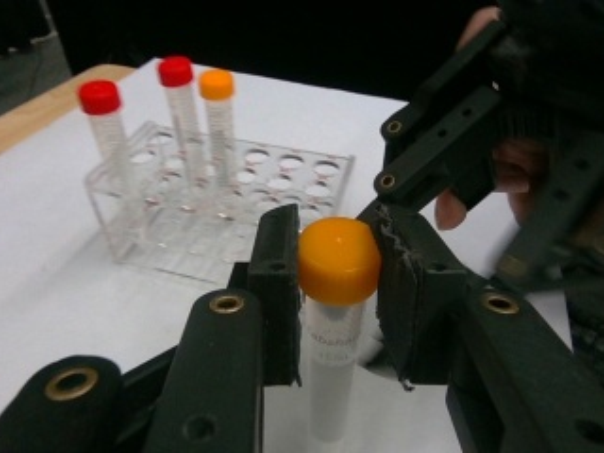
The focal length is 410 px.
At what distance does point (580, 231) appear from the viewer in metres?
0.10

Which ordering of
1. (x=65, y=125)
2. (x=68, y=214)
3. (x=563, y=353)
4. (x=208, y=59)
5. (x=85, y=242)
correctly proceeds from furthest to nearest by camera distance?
(x=208, y=59) → (x=65, y=125) → (x=68, y=214) → (x=85, y=242) → (x=563, y=353)

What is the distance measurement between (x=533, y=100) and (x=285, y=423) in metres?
0.19

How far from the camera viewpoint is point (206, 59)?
120.0 cm

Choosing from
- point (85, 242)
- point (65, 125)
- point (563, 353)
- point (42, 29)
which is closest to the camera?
point (563, 353)

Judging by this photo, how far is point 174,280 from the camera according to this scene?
282mm

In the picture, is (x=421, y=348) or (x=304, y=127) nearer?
(x=421, y=348)

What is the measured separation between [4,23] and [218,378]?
2587mm

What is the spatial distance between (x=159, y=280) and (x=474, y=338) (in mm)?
251

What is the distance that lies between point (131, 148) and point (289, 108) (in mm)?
233

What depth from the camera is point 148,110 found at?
454 millimetres

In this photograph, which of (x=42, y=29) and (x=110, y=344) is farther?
(x=42, y=29)

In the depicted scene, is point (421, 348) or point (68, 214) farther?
point (68, 214)

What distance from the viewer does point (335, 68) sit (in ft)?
3.23

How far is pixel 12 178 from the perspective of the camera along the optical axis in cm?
35.8

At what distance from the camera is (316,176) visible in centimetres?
26.0

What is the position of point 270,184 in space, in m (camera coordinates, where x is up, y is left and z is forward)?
(0.027, 0.019, 0.256)

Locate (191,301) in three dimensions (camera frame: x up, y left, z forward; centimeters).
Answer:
(-4.9, 7.3, 27.0)

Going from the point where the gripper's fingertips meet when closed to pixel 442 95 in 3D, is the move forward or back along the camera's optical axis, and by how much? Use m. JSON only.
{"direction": "forward", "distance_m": 0.032}

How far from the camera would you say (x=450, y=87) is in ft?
0.47

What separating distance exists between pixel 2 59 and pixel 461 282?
2.60m

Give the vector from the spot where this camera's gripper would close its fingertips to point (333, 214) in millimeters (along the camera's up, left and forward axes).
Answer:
(14, -8, 122)

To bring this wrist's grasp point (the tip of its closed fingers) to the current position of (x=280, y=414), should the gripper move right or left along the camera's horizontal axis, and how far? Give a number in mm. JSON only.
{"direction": "left", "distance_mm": 21}

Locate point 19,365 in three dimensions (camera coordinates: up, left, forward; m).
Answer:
(-0.080, 0.162, 0.231)

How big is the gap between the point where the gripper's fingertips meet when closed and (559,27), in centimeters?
9.3

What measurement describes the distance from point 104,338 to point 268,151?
0.515 ft

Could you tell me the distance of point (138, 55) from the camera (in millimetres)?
1385
